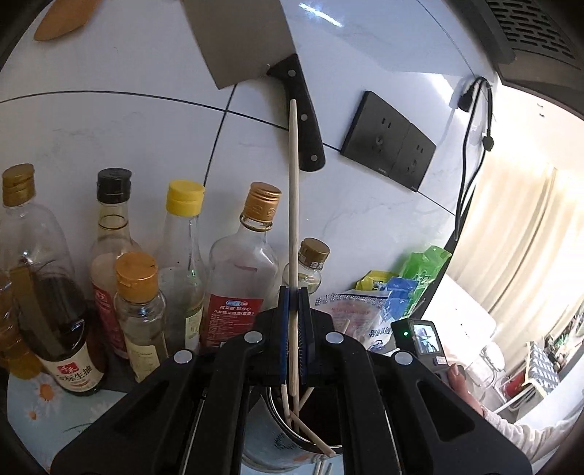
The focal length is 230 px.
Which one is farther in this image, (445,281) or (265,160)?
(445,281)

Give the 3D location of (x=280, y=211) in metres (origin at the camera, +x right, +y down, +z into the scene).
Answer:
(-0.012, -0.031, 0.265)

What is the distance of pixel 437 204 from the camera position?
0.39 meters

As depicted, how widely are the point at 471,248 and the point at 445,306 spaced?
140.2cm

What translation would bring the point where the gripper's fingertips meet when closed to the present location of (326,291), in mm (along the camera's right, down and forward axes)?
(62, 59, 253)

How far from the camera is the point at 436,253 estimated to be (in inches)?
16.42

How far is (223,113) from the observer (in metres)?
0.18

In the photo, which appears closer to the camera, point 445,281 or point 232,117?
point 232,117

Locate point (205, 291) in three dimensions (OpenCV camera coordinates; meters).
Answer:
(-0.089, 0.056, 0.217)

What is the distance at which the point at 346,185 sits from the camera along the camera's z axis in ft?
0.92

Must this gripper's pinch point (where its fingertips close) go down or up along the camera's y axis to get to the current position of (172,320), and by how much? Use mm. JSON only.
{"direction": "down", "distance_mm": 48}

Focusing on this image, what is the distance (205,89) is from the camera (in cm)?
16.5

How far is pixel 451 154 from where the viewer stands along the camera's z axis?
32.8 centimetres

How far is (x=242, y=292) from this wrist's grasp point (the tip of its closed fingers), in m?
0.11

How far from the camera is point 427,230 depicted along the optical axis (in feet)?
1.36

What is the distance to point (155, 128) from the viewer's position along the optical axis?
0.17m

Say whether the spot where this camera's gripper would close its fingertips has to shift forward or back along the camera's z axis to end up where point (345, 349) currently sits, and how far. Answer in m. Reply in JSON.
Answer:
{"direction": "back", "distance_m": 0.064}

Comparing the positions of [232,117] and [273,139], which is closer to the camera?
[232,117]

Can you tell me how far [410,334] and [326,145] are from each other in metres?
0.25

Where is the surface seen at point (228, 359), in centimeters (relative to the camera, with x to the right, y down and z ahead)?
(-2.0, 3.8, 6.1)

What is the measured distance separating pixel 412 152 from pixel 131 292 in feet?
1.21

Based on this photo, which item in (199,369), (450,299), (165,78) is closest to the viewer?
(199,369)

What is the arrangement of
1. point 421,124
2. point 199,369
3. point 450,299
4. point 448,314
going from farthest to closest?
point 450,299
point 448,314
point 421,124
point 199,369

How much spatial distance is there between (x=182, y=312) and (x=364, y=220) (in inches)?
10.76

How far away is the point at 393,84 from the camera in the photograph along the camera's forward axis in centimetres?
22.1

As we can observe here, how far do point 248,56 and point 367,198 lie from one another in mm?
239

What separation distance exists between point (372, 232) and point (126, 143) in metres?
0.35
